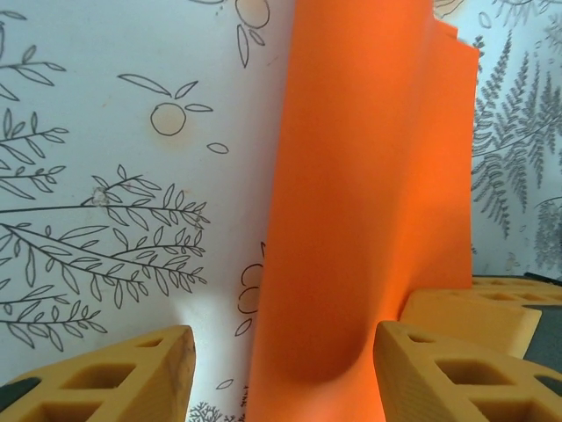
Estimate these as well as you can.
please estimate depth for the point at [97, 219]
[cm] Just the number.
8.1
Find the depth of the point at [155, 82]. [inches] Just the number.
3.2
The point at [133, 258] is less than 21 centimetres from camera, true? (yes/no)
yes
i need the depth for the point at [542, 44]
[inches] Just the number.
6.5
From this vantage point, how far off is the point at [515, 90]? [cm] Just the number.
16.1
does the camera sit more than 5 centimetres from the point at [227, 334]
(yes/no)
yes
